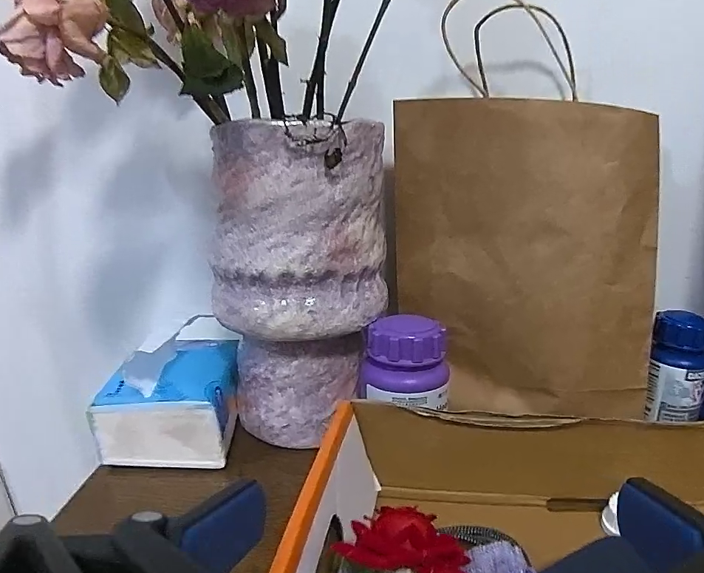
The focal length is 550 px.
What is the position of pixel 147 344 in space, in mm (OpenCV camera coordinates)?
(-144, 37, 367)

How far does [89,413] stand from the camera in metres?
0.36

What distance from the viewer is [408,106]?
0.39 meters

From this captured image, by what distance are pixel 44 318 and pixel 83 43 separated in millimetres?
385

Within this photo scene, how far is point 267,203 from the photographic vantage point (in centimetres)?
34.8

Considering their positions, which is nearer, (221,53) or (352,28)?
(221,53)

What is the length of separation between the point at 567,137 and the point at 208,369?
12.35 inches

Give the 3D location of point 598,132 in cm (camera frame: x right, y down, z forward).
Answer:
(16.9, -11.3, 35.1)

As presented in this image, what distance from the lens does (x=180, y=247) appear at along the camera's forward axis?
1.671 ft

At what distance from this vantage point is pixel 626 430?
30.2 centimetres

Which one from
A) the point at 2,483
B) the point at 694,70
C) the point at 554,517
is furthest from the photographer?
the point at 2,483

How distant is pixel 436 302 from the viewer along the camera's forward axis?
1.364ft

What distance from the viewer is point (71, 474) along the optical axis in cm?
61.5

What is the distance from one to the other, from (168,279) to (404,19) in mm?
319

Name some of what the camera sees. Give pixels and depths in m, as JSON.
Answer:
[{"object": "brown paper bag", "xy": [524, 253], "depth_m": 0.379}, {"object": "orange-edged cardboard box", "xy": [328, 445], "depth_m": 0.280}, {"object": "tissue box", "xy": [165, 401], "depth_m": 0.366}]

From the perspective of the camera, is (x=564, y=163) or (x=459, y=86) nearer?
(x=564, y=163)

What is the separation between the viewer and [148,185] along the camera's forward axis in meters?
0.50

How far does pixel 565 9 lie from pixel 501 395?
324mm
